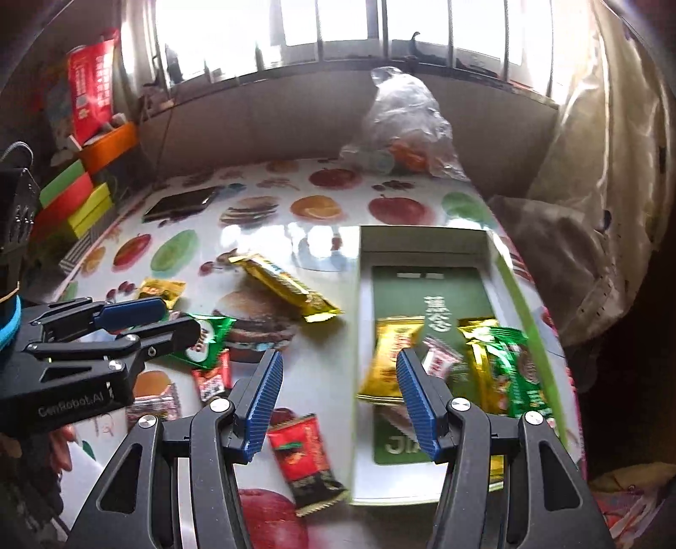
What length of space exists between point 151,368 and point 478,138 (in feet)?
2.316

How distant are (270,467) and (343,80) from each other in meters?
0.629

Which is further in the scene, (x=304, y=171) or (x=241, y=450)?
(x=304, y=171)

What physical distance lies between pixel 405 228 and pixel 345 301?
0.098 m

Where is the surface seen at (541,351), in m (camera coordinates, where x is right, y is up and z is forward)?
(0.157, -0.050, 0.150)

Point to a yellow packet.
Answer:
(391,359)

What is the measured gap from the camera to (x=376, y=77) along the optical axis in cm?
33.7

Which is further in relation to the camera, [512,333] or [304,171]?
[304,171]

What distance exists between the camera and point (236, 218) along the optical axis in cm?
36.3

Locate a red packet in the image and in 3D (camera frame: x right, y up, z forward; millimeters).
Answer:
(304, 456), at (-21, -109, 141)

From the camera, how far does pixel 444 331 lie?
0.209 metres

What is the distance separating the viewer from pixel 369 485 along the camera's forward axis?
13.2 centimetres

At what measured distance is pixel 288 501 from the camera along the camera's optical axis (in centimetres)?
12.8

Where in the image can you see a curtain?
(599, 169)

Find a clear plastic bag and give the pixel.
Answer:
[405, 122]

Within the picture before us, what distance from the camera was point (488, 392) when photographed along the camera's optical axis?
0.481 feet

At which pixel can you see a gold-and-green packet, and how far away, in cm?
(507, 371), 13.6 cm

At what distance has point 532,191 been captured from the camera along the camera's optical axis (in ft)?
1.528

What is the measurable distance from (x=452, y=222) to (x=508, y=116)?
1.294 feet

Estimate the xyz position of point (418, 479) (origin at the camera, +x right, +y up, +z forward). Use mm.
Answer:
(53, -127, 131)

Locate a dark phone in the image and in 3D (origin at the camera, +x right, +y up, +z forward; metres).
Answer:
(179, 202), at (-0.302, 0.162, 0.414)

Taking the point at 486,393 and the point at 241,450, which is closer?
the point at 241,450

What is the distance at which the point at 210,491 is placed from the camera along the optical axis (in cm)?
4.0
